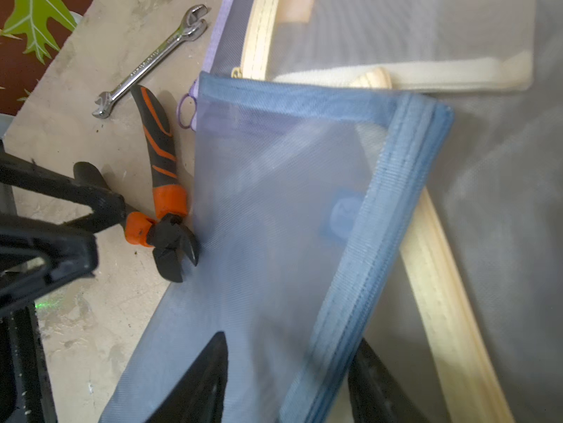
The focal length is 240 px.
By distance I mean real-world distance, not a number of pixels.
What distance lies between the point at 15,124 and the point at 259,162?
44.1 cm

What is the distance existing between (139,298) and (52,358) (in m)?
0.104

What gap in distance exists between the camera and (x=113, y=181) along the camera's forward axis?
213 millimetres

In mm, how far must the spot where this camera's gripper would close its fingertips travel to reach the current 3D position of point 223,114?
103

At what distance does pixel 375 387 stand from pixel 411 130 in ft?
0.232

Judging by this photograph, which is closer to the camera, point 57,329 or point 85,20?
point 57,329

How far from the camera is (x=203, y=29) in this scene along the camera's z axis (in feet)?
0.678

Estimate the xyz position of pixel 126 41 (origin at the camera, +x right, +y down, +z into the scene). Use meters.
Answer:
(-0.171, -0.175, 0.263)

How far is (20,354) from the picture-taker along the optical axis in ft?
0.698

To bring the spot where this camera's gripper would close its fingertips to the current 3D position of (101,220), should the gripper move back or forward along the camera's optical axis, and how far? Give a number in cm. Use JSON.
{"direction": "forward", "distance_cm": 3.9}

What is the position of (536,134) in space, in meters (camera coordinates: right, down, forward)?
(0.083, -0.023, 0.075)

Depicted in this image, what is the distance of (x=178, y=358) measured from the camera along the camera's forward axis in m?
0.145

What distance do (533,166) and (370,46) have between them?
7.3 centimetres

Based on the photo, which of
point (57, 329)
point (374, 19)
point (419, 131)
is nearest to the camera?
point (419, 131)

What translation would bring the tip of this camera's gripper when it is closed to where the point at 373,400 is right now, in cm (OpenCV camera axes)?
(2.5, 0.1, -2.6)

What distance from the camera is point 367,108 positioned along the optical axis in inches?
2.97

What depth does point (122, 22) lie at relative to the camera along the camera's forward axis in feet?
0.911

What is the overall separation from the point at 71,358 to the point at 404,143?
26.1 cm

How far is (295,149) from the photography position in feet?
0.319

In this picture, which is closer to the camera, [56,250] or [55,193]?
[56,250]

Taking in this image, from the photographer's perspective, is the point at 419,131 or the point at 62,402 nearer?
the point at 419,131

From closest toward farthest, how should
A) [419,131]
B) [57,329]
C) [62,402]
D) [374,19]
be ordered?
[419,131] < [374,19] < [62,402] < [57,329]

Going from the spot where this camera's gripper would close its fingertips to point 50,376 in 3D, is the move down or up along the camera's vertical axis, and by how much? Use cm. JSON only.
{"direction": "down", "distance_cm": 7.2}

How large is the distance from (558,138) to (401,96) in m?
0.053

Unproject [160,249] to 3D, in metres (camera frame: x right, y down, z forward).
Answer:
(-0.078, 0.023, 0.154)

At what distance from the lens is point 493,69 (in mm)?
83

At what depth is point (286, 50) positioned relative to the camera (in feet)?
0.374
